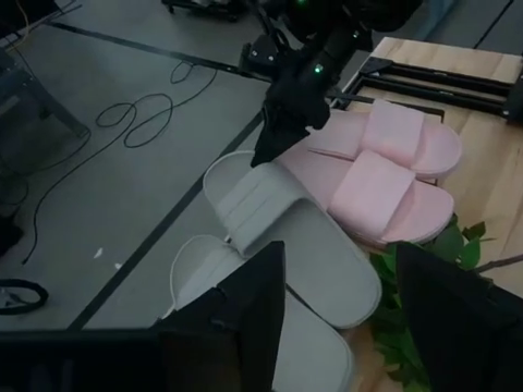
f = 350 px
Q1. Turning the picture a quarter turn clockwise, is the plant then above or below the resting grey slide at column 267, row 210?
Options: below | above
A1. below

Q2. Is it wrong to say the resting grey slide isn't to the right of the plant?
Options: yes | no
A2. no

